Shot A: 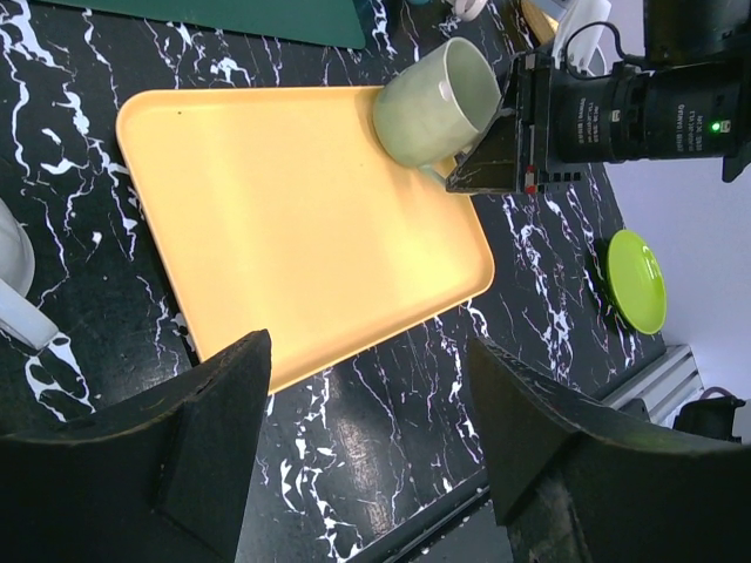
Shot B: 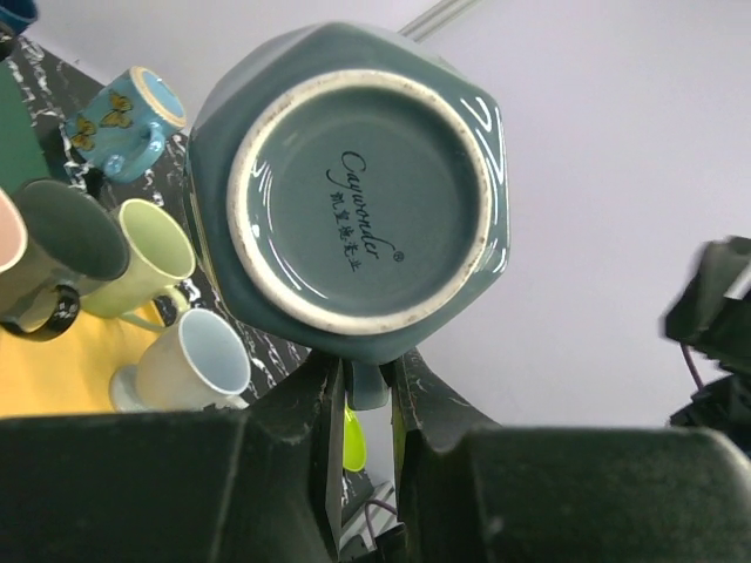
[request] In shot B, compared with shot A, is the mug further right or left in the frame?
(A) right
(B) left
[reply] (B) left
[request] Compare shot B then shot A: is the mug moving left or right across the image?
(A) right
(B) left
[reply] (A) right
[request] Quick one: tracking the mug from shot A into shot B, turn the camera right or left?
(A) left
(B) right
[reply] (A) left
